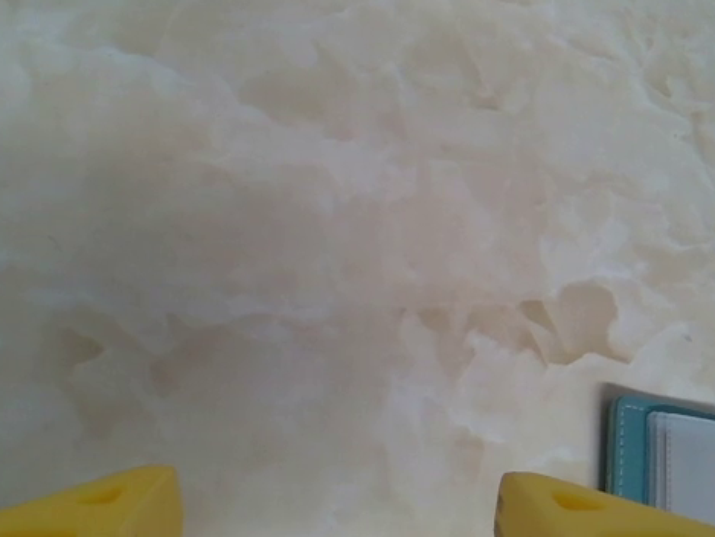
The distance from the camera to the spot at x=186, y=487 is 13.8 cm.
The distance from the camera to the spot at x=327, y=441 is 15.4 cm.
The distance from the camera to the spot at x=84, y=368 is 13.5 cm.
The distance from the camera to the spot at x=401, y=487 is 16.0 cm.
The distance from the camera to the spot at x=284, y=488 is 14.7 cm.
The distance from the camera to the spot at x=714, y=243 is 23.2 cm.
